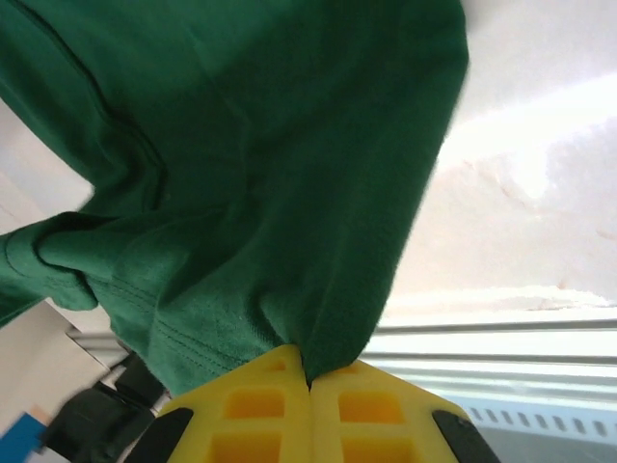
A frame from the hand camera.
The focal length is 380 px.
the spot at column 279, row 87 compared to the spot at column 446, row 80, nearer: spot at column 446, row 80
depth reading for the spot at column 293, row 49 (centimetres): 15.9
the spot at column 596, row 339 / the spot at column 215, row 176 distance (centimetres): 22.3
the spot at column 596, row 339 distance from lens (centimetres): 19.7
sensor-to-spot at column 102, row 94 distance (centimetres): 23.0
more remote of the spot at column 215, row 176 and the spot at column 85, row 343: spot at column 85, row 343
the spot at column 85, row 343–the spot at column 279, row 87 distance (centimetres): 69.1
